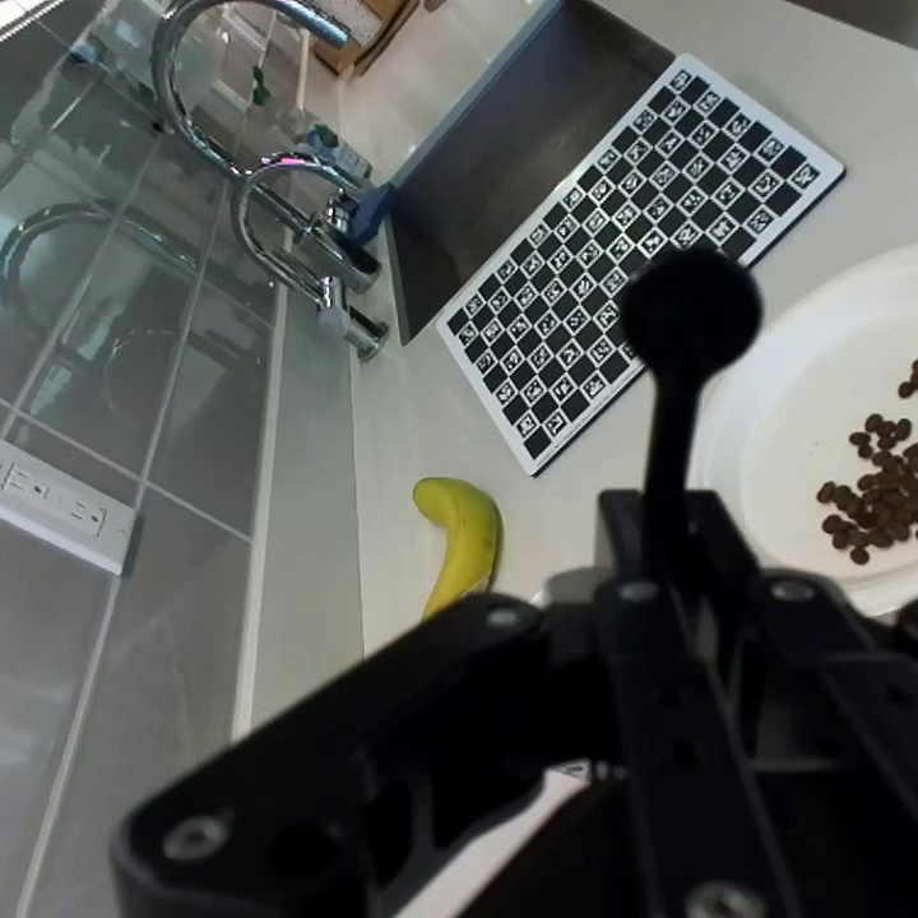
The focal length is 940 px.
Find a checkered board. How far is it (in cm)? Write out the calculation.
Location: (703, 174)
Endpoints: (479, 396), (765, 110)
Apparent size = sqrt((765 - 479)^2 + (396 - 110)^2) = 404 px
Actual size: about 29.3 cm
Distance from the camera = focal length * actual size / apparent size = 940 * 29.3 / 404 = 68.2 cm
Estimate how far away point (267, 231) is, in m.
1.143
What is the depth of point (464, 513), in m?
0.681
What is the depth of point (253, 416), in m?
0.902
